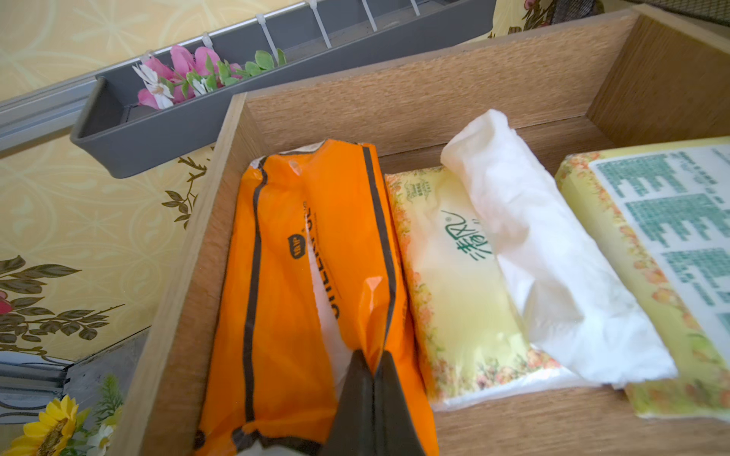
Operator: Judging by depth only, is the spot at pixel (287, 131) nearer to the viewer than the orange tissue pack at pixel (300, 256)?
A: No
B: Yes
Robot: A
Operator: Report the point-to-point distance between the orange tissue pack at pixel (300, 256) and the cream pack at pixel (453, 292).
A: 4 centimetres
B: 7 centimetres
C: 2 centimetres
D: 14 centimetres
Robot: B
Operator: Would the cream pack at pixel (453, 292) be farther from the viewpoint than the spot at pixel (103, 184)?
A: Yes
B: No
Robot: B
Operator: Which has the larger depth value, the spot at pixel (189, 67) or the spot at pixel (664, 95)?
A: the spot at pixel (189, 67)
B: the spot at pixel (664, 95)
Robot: A
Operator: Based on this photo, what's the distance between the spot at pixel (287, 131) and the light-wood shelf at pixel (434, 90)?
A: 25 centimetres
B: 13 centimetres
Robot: B
